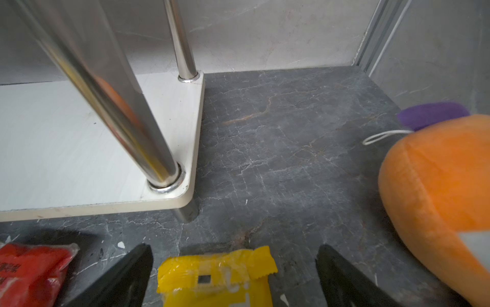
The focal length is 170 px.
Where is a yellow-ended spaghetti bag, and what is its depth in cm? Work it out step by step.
Position in the image: (218, 279)
Edges: (157, 276), (267, 276)
Size in the image = 267 - 157 = 110 px
Actual size: about 8.9 cm
Distance = focal length * actual size / size in the image = 170 * 8.9 / 110 = 13.8 cm
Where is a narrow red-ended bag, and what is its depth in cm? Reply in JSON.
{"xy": [33, 265], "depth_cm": 13.5}
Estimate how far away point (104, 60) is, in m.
0.07
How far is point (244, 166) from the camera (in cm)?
22.5
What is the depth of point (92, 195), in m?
0.14
